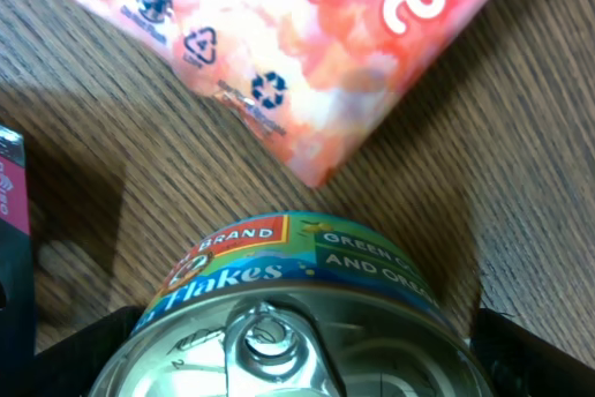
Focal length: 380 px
### If a loop walks image rows from top to bottom, which of the packet located at (308,51) or the can located at (293,312) does it hit first?
A: the packet
B: the can
A: the packet

### If your eyes travel up the frame, which of the can located at (293,312) or the packet located at (308,51) is the final one they meet?
A: the packet
B: the can
A: the packet

